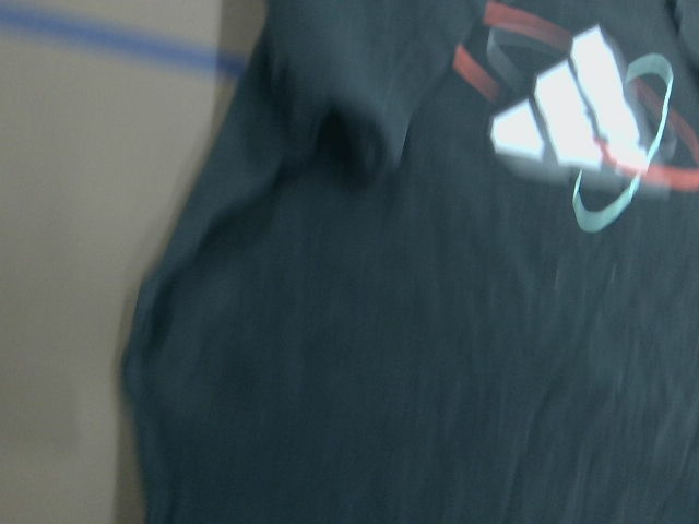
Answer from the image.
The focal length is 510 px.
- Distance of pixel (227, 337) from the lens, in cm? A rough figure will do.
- Approx. 21 centimetres
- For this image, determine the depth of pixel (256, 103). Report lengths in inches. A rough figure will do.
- Approx. 9 inches
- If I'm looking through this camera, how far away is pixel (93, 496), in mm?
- Approx. 187 millimetres
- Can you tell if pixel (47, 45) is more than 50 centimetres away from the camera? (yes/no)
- No
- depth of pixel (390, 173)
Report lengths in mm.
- Approx. 252 millimetres
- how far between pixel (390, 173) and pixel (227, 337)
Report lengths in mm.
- Approx. 112 millimetres
